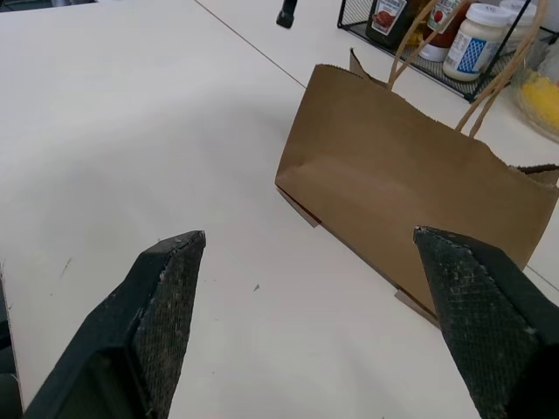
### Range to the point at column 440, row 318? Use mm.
around 90 mm

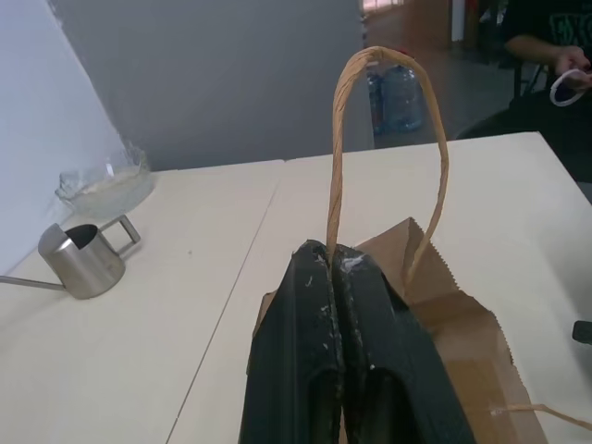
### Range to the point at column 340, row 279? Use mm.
around 74 mm

